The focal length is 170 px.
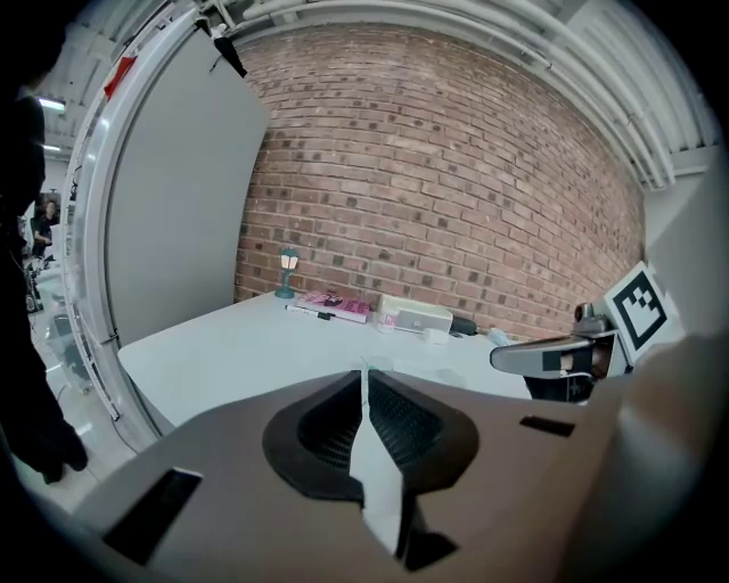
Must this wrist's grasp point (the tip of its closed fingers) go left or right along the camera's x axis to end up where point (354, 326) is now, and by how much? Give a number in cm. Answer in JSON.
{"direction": "left", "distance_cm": 3.4}

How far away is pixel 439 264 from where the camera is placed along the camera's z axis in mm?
645

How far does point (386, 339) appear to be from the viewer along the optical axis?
45.9 cm

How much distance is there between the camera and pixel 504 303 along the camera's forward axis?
0.653 m

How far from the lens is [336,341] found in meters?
0.398

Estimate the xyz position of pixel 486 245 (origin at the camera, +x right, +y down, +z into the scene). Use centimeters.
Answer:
(51.5, -18.2, 61.8)

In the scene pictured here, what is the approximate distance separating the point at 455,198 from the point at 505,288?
451 millimetres

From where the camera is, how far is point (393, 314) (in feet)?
1.586

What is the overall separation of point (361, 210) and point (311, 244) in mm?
238

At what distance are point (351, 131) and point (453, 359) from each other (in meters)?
0.906

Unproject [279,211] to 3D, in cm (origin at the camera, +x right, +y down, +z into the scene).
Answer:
(-34.9, -32.4, 64.1)

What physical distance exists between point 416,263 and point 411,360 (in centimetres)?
39.2

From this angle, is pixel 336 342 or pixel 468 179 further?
pixel 468 179

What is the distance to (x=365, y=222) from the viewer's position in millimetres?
633

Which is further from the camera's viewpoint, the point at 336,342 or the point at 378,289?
the point at 378,289

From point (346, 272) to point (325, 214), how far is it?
246 millimetres

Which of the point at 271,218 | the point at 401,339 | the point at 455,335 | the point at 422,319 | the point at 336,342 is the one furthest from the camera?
the point at 271,218

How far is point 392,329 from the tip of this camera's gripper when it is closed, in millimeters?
398

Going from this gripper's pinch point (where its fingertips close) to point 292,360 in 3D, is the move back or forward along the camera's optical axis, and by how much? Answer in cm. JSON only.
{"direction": "forward", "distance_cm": 18.1}

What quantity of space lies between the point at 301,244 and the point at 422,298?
53.4cm

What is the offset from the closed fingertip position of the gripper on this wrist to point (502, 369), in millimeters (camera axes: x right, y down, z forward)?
(135, 30, 29)

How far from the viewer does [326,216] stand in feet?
2.088

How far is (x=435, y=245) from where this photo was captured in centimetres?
63.2

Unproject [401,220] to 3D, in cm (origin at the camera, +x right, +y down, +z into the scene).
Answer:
(14.5, -26.3, 62.4)

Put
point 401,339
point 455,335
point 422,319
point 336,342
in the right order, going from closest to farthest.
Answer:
point 336,342, point 401,339, point 422,319, point 455,335

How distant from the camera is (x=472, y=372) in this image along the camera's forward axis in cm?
35.2

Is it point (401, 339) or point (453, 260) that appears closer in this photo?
point (401, 339)
